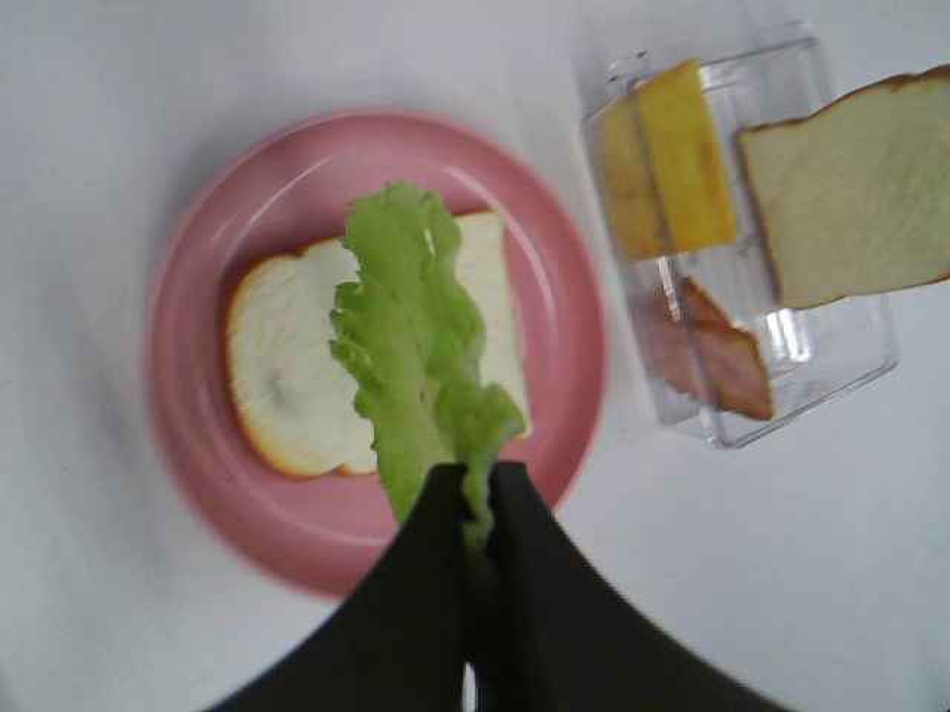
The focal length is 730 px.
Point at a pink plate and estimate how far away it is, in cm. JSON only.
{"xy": [318, 533], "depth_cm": 31.9}
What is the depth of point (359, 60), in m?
0.349
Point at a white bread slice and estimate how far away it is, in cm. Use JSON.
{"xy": [849, 181], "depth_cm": 38.6}
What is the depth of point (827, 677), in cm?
45.0
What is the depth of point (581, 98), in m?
0.400
